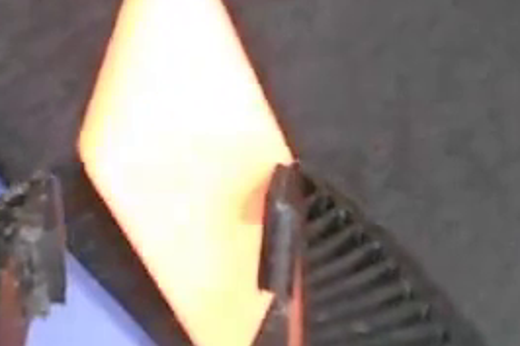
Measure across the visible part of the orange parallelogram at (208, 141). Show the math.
Actual span ≈ 2.7 cm
Endpoints: (98, 191), (273, 113)
Span in pixels = √((273 - 98)² + (191 - 113)²) = 192 px
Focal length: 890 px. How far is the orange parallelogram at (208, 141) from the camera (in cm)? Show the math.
Distance = focal length · actual span / span in pixels = 890 · 2.7 / 192 = 12.5 cm
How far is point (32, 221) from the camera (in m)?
0.113
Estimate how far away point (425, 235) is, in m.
0.145
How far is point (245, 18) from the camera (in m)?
0.123
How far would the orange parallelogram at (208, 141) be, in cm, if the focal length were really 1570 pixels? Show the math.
Distance = focal length · actual span / span in pixels = 1570 · 2.7 / 192 = 22.1 cm
